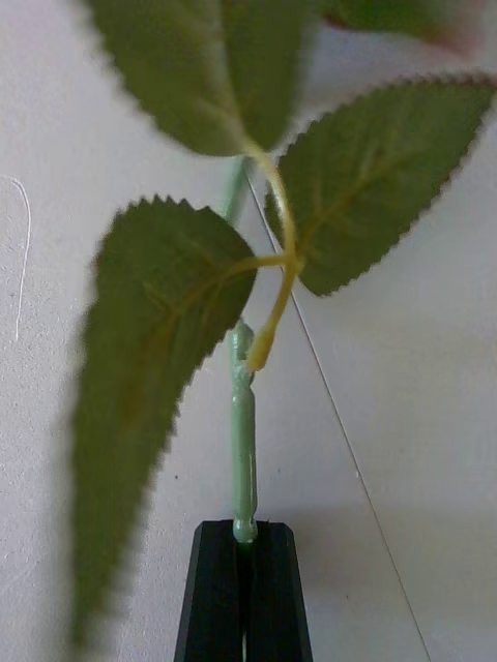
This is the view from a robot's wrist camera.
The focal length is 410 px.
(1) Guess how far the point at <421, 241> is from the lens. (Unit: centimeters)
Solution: 10.6 cm.
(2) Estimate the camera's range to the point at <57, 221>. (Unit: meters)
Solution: Its depth is about 0.101 m.
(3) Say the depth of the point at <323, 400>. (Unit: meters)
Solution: About 0.105 m from the camera.
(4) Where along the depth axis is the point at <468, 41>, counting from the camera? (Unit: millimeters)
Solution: That's 105 mm.
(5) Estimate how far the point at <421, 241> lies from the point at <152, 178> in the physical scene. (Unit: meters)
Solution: The distance is about 0.071 m.
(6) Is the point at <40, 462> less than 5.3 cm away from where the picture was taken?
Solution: No.
